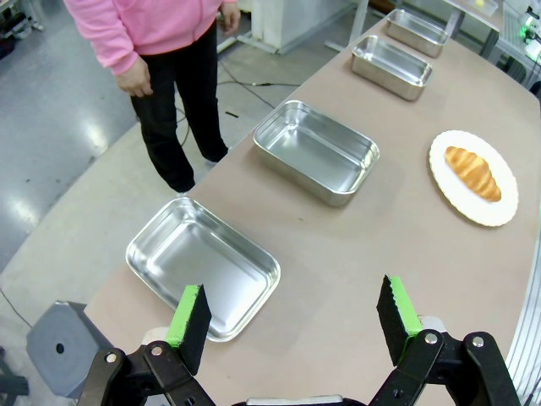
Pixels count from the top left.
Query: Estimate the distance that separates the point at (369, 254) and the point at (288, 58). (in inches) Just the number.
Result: 78.9
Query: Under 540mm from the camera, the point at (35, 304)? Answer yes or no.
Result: No
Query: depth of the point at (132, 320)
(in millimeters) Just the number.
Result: 382
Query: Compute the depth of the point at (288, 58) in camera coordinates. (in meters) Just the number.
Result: 2.075
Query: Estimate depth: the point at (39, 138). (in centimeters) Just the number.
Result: 170.0
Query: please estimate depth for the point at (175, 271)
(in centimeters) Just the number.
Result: 41.7
